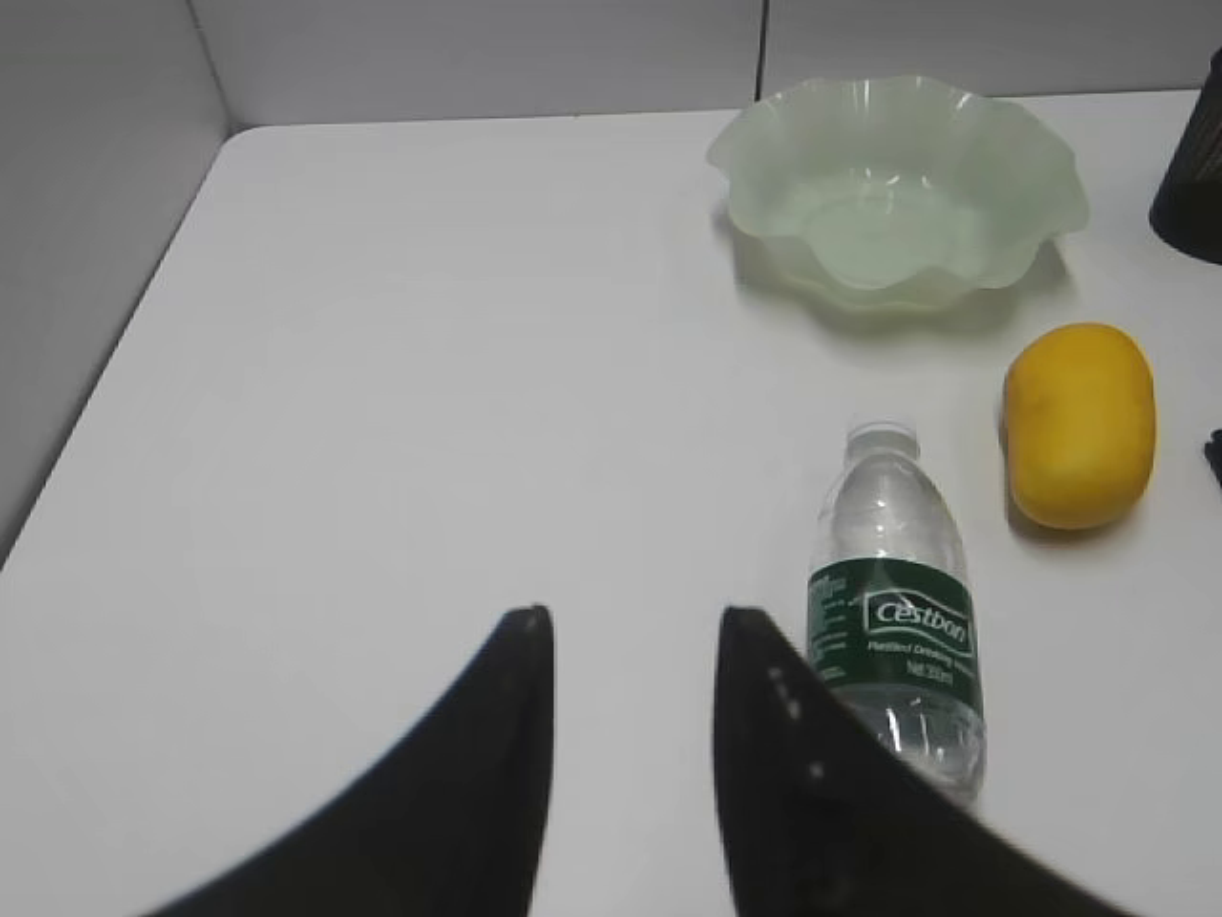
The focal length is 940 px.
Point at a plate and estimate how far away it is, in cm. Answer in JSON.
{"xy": [898, 180], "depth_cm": 61.3}
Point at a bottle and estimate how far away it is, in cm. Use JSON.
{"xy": [898, 619], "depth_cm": 33.8}
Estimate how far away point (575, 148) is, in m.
0.666
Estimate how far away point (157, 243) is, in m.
0.586
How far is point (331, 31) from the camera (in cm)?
64.4
